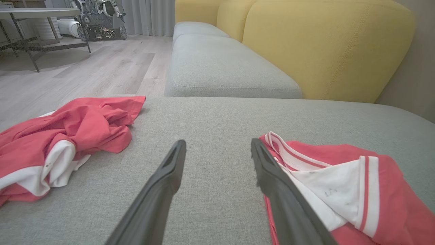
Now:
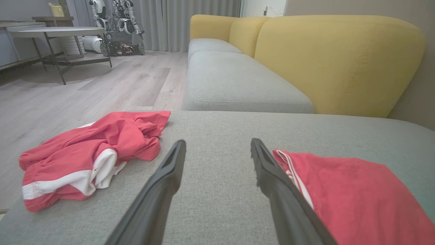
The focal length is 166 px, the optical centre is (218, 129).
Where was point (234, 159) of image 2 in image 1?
[216, 148]
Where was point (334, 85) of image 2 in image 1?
[323, 69]
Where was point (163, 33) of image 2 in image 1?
[146, 16]
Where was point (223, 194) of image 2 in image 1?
[201, 189]
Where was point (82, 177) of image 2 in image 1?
[31, 175]
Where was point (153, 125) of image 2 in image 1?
[122, 111]
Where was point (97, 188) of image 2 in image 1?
[52, 187]
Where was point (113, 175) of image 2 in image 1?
[73, 171]
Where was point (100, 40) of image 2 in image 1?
[77, 23]
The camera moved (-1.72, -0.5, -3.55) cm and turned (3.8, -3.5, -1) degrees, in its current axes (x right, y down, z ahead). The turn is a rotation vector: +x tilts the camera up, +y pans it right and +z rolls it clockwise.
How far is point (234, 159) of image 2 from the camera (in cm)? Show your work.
Match in image 1: (216, 148)
Lens distortion: small
Corrected for the turn = (216, 148) rotated by (-3.8, 3.5, 1) degrees = (226, 159)
Disparity in x = 226 - 234 = -8 px, too small to triangulate
Estimated depth ~ 30.6 cm
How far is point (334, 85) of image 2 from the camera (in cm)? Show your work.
Match in image 1: (323, 69)
Lens distortion: small
Corrected for the turn = (323, 69) rotated by (-3.8, 3.5, 1) degrees = (336, 81)
Disparity in y = 81 - 85 = -4 px, too small to triangulate
Estimated depth ~ 67.1 cm
